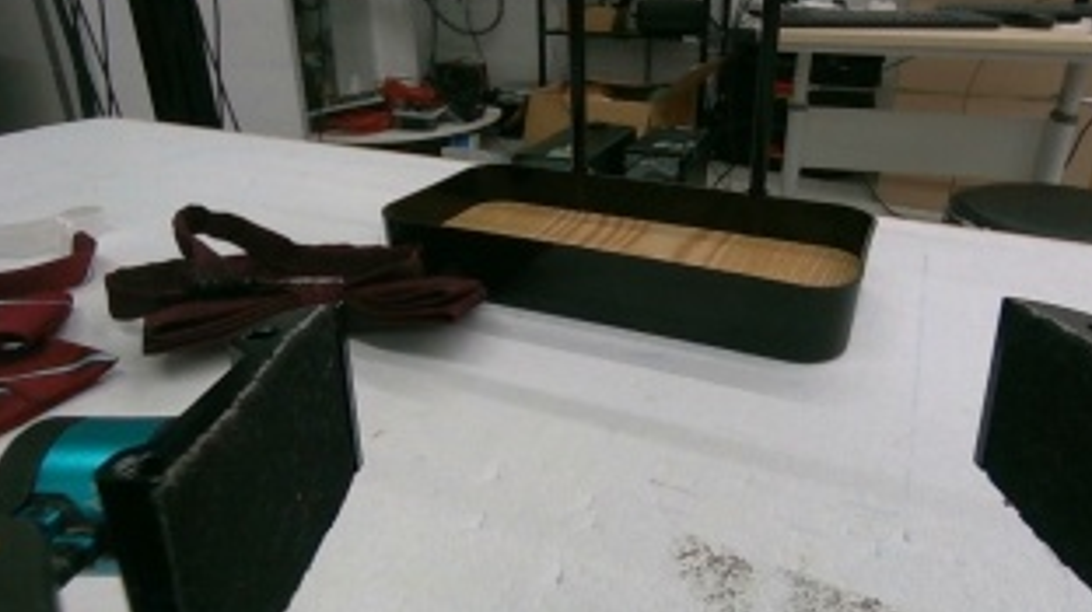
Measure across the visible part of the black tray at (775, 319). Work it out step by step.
True span: about 18.5 cm
Edge pixels: (388, 229), (860, 288)
Span in pixels = sqrt((860 - 388)^2 + (288 - 229)^2) = 476 px
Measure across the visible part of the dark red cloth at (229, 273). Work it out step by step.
True span: about 11.1 cm
Edge pixels: (110, 286), (416, 254)
Span in pixels = sqrt((416 - 110)^2 + (286 - 254)^2) = 308 px
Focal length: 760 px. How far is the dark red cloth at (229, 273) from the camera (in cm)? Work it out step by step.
Depth = focal length * true span / span in pixels = 760 * 11.1 / 308 = 27.4 cm
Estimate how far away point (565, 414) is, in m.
0.237
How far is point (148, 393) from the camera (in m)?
0.248
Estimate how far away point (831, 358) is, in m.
0.268
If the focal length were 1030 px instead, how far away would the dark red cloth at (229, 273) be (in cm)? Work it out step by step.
Depth = focal length * true span / span in pixels = 1030 * 11.1 / 308 = 37.1 cm
